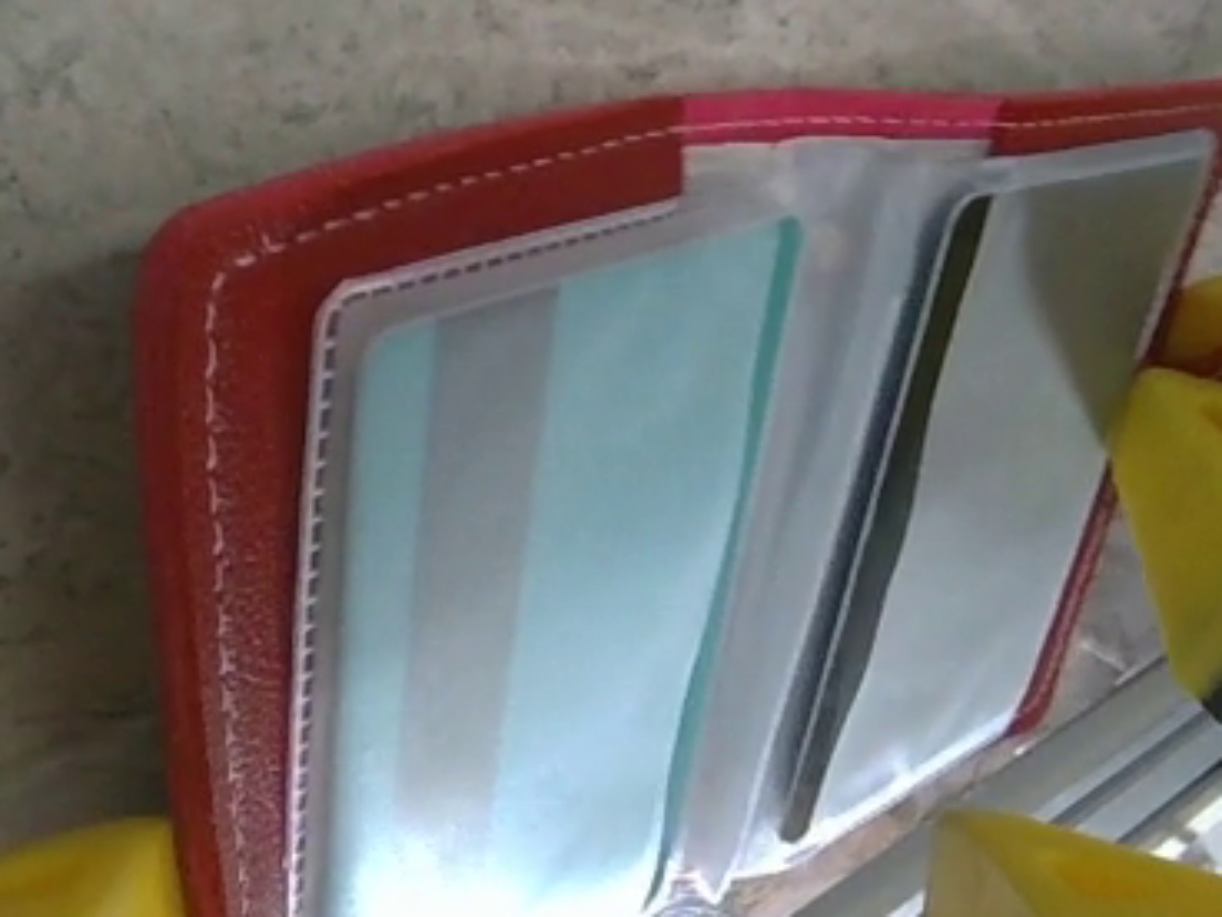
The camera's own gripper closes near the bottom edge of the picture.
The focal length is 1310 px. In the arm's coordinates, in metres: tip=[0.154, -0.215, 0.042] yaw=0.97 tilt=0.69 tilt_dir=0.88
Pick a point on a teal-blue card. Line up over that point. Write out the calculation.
Teal-blue card: pixel (566, 559)
Going straight down, the gripper lands at: (401, 723)
Error right in the picture ≈ 0.019 m
Error up in the picture ≈ 0.006 m
Picture right, in the arm's axes = (cos(yaw), sin(yaw)) = (cos(0.97), sin(0.97)) = (0.565, 0.825)
Picture up, in the arm's axes = (-sin(yaw), cos(yaw)) = (-0.825, 0.565)
Move = error right · picture right + error up · picture up = 0.019 · (0.565, 0.825) + 0.006 · (-0.825, 0.565) = (0.006, 0.019) m
New position = tip + move = (0.154, -0.215) + (0.006, 0.019) = (0.160, -0.196) m
Length of the move = √(0.006² + 0.019²) = 0.01992 m
Lined up already (within 0.02 m)? 0.01992 < 0.02, so yes
